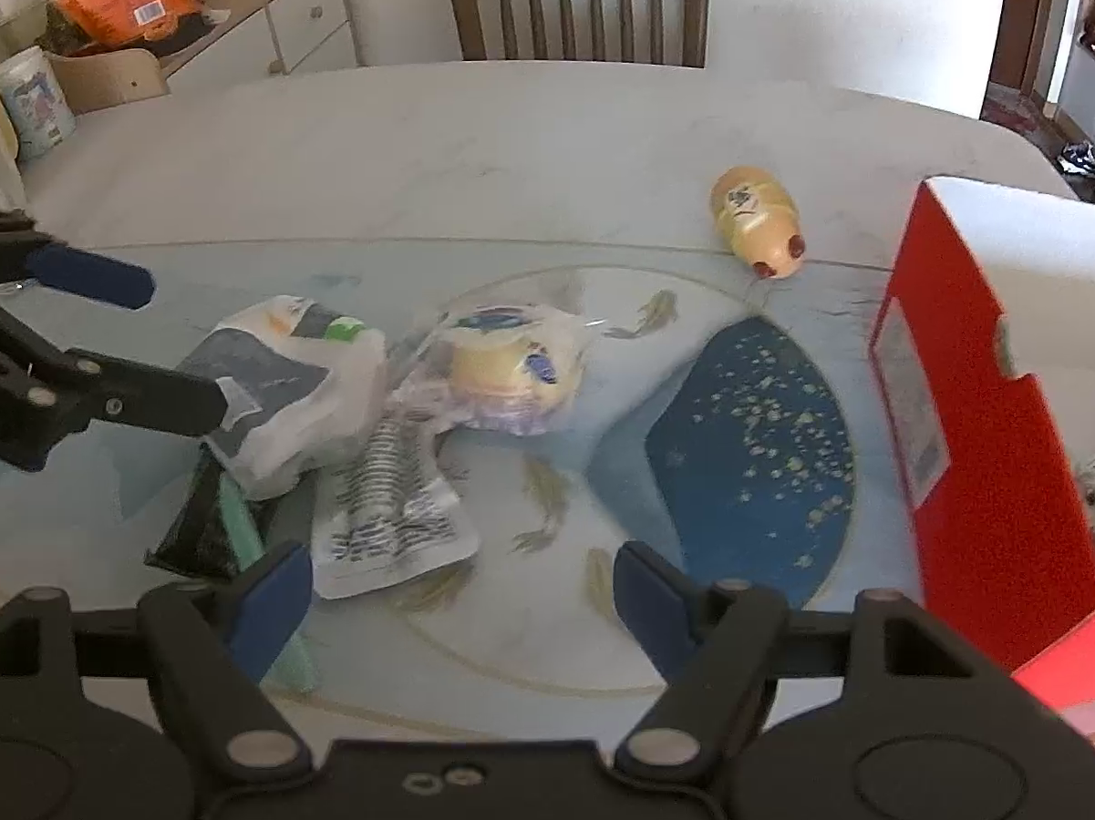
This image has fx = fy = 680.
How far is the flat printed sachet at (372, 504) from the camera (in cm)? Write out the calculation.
Actual size ≈ 6.3 cm
Edge pixels: (311, 527), (447, 478)
Size in pixels = √((447 - 311)² + (527 - 478)²) = 145 px
Distance from the camera = focal length × actual size / size in pixels = 680 × 6.3 / 145 = 29.5 cm
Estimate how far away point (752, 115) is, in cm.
50.5
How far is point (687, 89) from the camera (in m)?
0.54
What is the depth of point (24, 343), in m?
0.15
